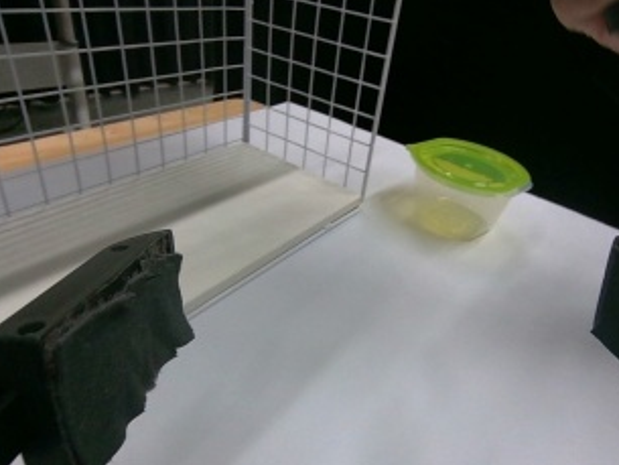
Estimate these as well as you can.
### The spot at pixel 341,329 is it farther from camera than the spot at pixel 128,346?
Yes.

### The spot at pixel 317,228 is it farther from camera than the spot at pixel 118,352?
Yes.

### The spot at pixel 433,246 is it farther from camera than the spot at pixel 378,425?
Yes.

